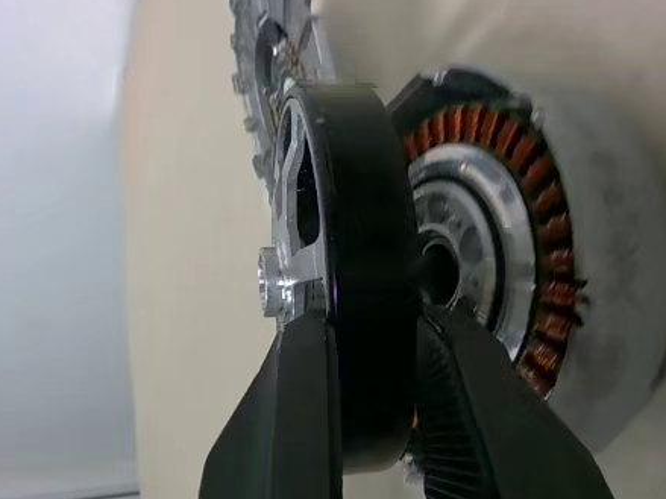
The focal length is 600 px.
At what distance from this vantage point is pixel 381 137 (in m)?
0.097

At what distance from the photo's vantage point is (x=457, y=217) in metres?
0.127

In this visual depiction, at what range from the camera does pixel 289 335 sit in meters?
0.084

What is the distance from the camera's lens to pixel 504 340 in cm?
11.4

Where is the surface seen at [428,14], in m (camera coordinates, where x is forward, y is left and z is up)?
(0.188, -0.030, 0.073)

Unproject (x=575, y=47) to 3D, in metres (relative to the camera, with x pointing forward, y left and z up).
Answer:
(0.140, -0.056, 0.046)

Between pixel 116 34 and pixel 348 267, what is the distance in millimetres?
783

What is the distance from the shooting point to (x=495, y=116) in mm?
119

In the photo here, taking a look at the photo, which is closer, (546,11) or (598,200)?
(598,200)

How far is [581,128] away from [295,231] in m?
0.063

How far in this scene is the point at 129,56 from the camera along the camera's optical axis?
0.742 meters

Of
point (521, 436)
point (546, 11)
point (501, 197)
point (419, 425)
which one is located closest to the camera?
point (521, 436)

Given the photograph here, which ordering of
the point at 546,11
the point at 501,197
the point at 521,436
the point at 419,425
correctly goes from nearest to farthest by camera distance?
the point at 521,436, the point at 419,425, the point at 501,197, the point at 546,11

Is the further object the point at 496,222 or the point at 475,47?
the point at 475,47

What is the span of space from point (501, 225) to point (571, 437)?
0.180ft

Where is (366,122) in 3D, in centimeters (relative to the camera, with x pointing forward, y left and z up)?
(9.8, -0.5, 2.1)

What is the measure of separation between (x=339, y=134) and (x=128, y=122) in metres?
0.737

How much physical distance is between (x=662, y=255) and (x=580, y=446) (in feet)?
0.168

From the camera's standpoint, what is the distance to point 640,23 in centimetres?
12.5

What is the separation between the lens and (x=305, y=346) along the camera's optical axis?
8.0cm

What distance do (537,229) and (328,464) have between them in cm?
6.5

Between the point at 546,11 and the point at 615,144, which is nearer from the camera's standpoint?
the point at 615,144

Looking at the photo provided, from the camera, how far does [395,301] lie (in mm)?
87
